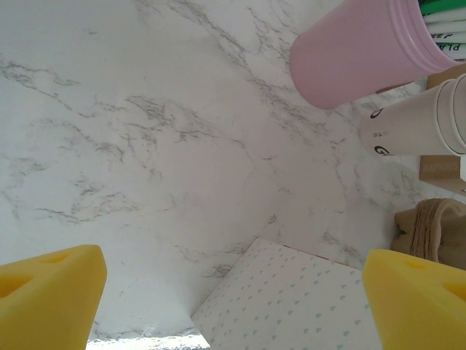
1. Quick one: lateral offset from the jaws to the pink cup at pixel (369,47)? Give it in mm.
Maybe 123 mm to the right.
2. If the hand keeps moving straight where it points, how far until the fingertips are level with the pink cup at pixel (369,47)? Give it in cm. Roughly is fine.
Around 22 cm to go.
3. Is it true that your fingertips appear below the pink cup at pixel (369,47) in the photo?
Yes.
